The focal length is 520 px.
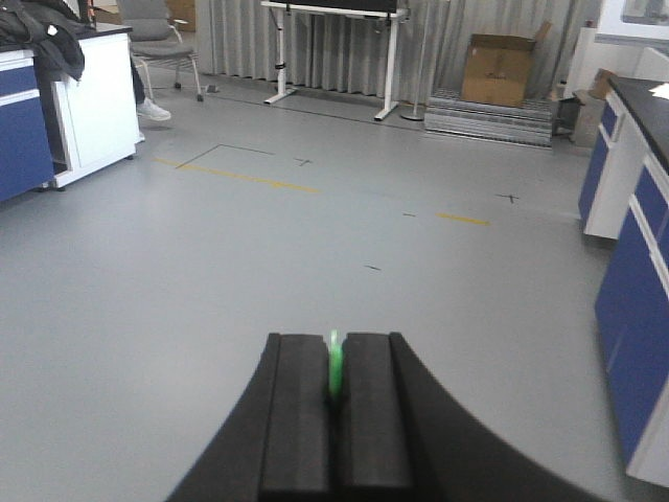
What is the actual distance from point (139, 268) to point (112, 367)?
0.583m

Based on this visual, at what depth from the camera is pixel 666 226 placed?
4.385ft

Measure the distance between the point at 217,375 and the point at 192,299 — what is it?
1.387ft

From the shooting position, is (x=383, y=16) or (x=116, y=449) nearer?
(x=116, y=449)

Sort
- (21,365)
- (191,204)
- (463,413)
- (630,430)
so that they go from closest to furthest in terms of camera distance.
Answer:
1. (463,413)
2. (630,430)
3. (21,365)
4. (191,204)

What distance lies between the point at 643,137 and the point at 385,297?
1024mm

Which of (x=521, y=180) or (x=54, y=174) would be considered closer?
(x=54, y=174)

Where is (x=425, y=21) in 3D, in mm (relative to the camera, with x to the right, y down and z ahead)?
(803, -1855, 4494)

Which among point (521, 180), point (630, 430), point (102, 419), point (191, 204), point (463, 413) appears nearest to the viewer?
point (463, 413)

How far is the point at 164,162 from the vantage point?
3152 millimetres

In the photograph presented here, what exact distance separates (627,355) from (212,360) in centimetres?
121.5

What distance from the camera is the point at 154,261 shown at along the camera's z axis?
2.144 meters

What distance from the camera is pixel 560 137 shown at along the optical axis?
13.515 ft

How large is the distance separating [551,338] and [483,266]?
491 mm

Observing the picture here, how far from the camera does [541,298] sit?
207.7 cm

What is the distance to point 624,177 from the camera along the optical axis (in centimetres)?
227.0

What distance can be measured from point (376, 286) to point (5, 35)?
1897 millimetres

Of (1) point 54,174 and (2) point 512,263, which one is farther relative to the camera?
(1) point 54,174

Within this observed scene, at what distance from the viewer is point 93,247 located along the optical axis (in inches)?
87.31

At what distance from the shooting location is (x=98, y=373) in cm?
156.8

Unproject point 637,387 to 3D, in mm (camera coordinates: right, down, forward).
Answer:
(771, 387, 1321)

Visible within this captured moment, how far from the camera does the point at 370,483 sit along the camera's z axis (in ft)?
0.265

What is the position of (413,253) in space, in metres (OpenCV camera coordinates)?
(0.363, 0.084, 2.337)
